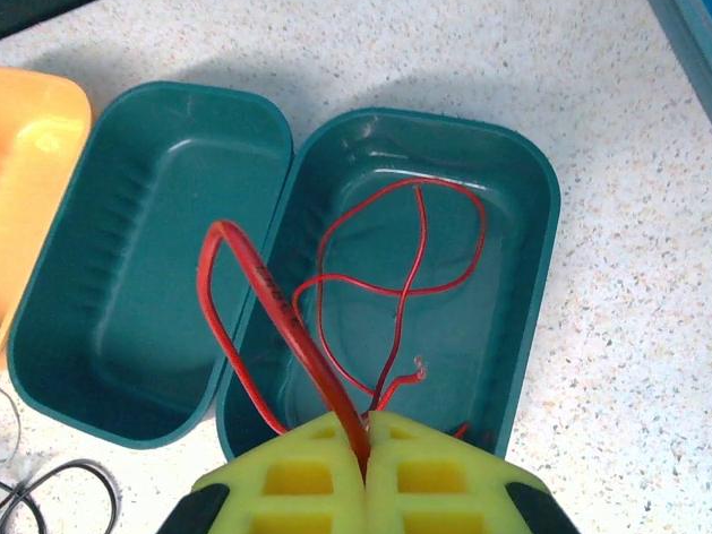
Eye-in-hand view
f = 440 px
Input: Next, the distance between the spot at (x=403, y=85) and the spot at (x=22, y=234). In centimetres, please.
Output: 36.5 centimetres
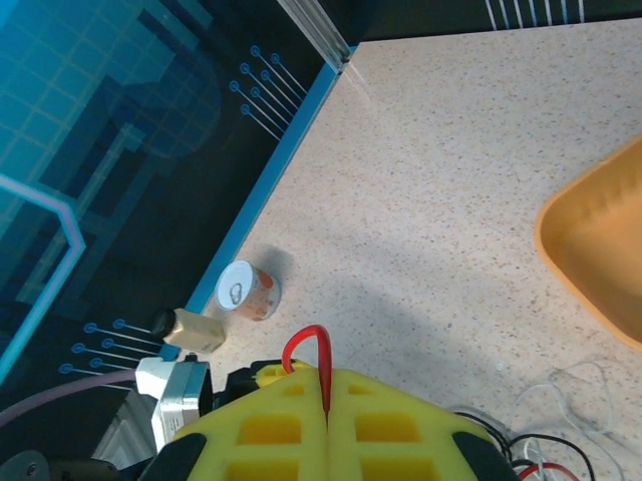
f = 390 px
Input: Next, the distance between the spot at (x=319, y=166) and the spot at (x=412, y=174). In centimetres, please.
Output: 17.8 centimetres
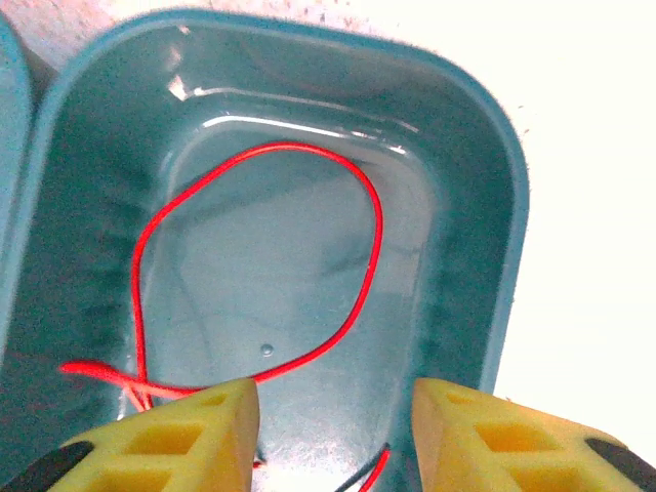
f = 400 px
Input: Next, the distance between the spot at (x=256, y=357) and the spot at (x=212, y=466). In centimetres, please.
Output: 13.1 centimetres
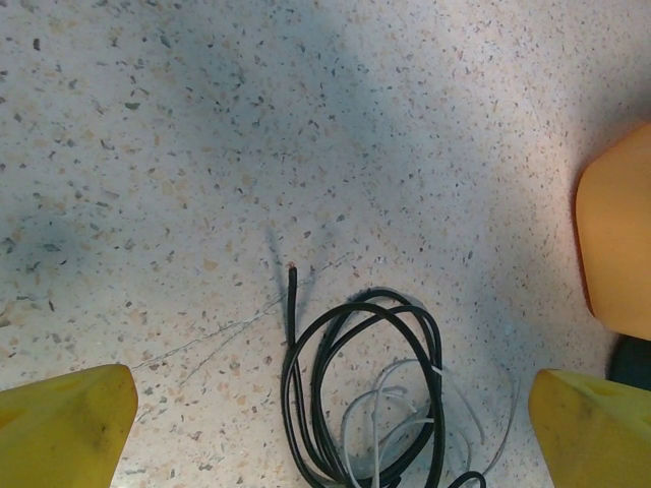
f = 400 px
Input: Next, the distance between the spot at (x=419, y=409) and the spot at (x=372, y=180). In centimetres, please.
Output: 12.2 centimetres
